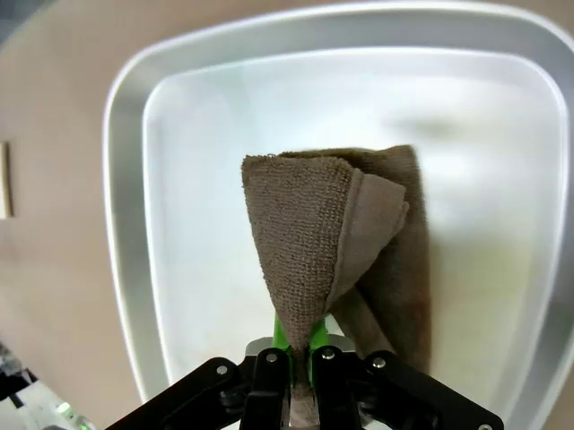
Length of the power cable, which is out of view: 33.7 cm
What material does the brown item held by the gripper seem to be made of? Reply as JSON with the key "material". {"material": "terry fabric"}
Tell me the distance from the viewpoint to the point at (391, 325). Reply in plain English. Looking through the camera, the point at (391, 325) is about 15.7 centimeters away.
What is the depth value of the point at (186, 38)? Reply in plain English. The z-distance from the camera to the point at (186, 38) is 16.4 centimeters.
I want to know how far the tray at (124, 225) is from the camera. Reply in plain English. The estimated depth of the tray at (124, 225) from the camera is 21.3 centimeters.
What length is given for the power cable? 33.7 cm
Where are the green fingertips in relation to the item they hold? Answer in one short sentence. The green fingertips are on either side of the pinched part of the item.
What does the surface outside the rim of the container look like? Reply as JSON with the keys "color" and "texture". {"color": "tan", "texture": "smooth"}
